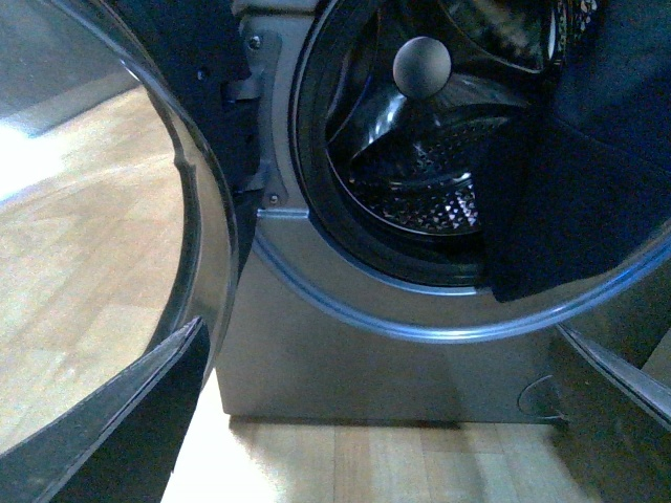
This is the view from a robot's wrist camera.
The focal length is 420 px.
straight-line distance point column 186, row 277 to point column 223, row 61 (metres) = 0.173
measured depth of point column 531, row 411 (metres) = 0.669
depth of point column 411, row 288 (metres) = 0.530
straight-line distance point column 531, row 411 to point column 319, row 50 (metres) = 0.620
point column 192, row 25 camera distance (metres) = 0.280
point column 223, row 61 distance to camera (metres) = 0.321
